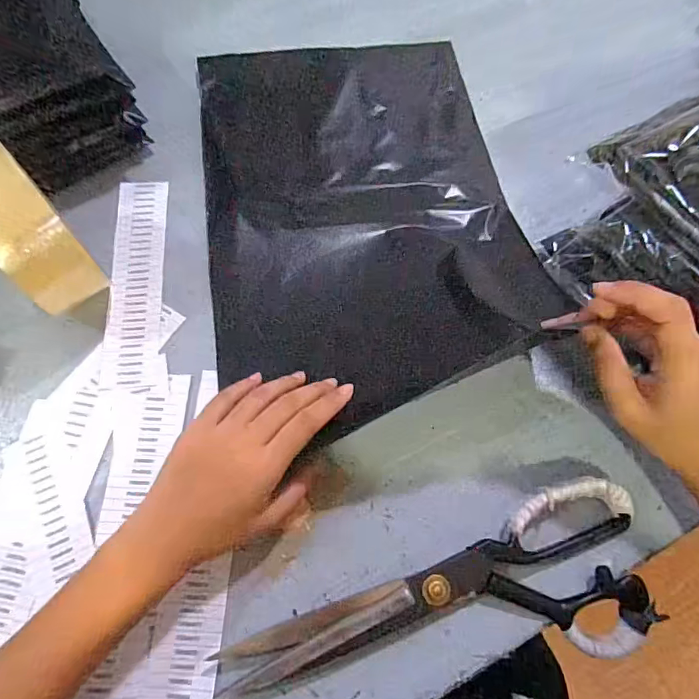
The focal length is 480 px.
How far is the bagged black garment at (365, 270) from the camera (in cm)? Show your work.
Edges: (324, 49), (324, 446)
Actual size ~ 36.1 cm
Size in the image = 446 - 49 = 397 px
Distance from the camera = focal length * actual size / size in the image = 480 * 36.1 / 397 = 43.6 cm
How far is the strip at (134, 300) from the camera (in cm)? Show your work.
Edges: (145, 182), (126, 391)
Actual size ~ 18.1 cm
Size in the image = sqrt((145 - 126)**2 + (391 - 182)**2) = 210 px
Distance from the camera = focal length * actual size / size in the image = 480 * 18.1 / 210 = 41.4 cm
